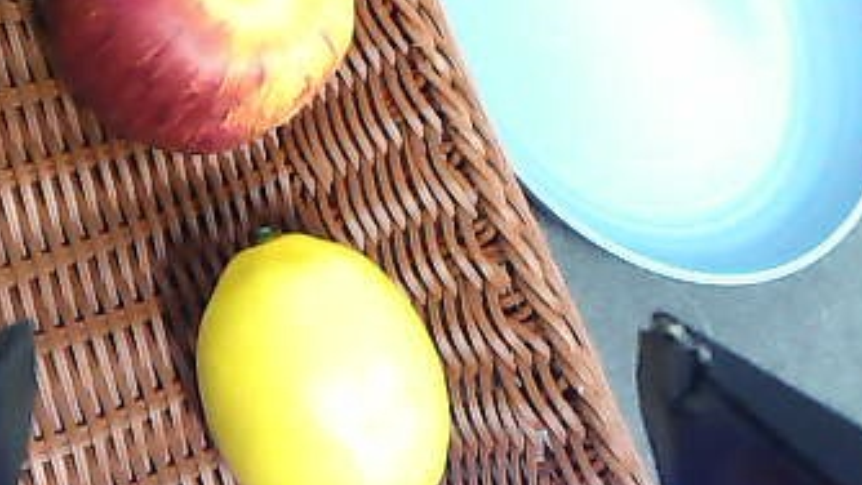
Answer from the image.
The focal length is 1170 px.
in gripper-cam coordinates, is the lemon at x=318, y=390 an up move or a down move? Reply in plain English.
=> The gripper, to aim squarely at the lemon at x=318, y=390, must move in the image down.
how much sideways and how much vertical for the gripper to target the apple at x=200, y=3
Report lengths in centimetres. Reply in plain English.
=> Before approaching the apple at x=200, y=3, the arm must first move 3.2 cm to the left and 0.3 cm up.
Is the basket at x=52, y=171 within a radius of 10 cm around the gripper fingertips? Yes or no?
=> No.
